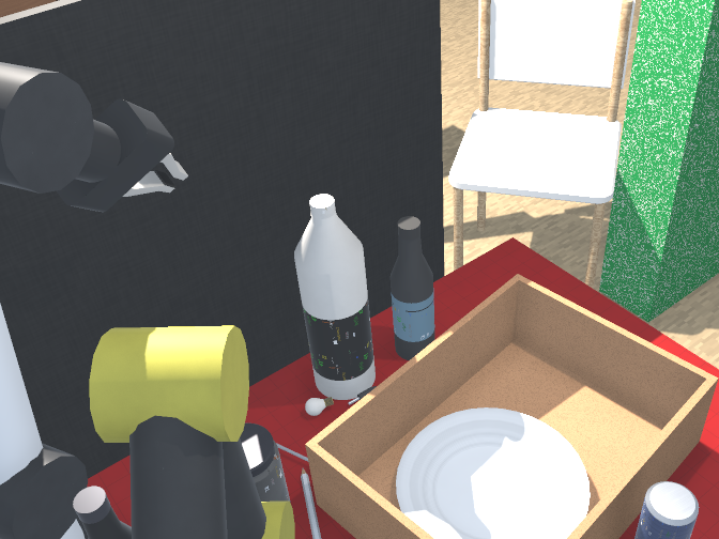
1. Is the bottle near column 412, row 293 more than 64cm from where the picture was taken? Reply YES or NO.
YES
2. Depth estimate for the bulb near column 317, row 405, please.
The camera sees the bulb near column 317, row 405 at a depth of 111.1cm.
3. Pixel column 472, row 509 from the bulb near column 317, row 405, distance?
Pixel column 472, row 509 and the bulb near column 317, row 405 are 25.6cm apart.
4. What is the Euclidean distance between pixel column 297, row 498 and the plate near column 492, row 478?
The actual distance between pixel column 297, row 498 and the plate near column 492, row 478 is close to 24.6cm.
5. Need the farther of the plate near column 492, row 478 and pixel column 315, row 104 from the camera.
Checking the plate near column 492, row 478 against pixel column 315, row 104, the farther from the camera turns out to be pixel column 315, row 104.
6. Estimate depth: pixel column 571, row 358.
Seen from the camera, pixel column 571, row 358 lies at a depth of 112.9cm.
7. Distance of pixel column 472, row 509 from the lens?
Seen from the camera, pixel column 472, row 509 lies at a depth of 98.2cm.
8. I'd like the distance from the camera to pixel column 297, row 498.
In this image, the depth of pixel column 297, row 498 is roughly 102.3cm.
